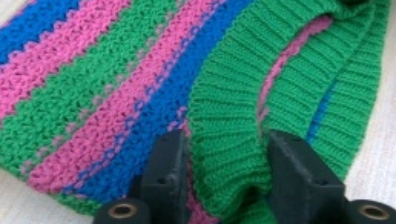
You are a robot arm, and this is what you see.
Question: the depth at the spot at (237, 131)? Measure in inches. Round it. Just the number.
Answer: 4

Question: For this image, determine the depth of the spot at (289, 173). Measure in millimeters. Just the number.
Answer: 79

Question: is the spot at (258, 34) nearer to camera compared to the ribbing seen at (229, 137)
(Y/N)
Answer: N

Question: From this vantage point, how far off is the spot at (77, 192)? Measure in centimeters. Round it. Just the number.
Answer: 9

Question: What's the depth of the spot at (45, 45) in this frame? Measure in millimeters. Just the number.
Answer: 112

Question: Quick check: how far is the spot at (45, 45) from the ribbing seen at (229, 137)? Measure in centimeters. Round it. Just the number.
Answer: 7

